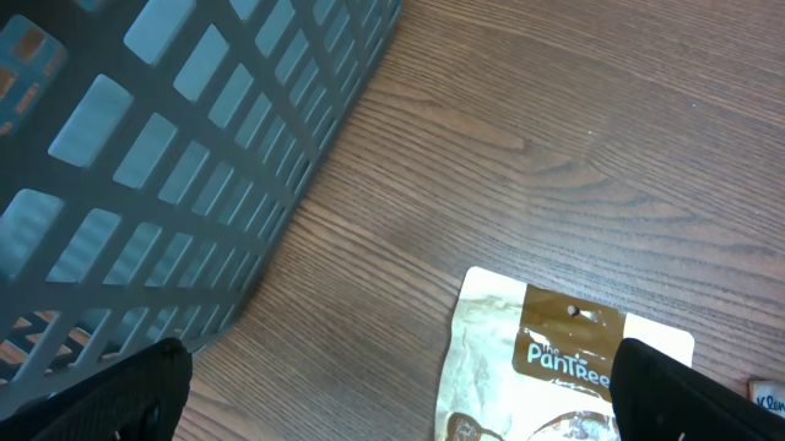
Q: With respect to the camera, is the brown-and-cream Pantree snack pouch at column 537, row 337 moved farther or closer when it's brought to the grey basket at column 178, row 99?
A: closer
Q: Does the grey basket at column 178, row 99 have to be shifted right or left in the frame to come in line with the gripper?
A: right
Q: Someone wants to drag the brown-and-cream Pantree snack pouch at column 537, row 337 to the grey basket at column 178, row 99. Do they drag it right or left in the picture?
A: left
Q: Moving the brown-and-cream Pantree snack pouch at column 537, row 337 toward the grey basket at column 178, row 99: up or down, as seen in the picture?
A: up
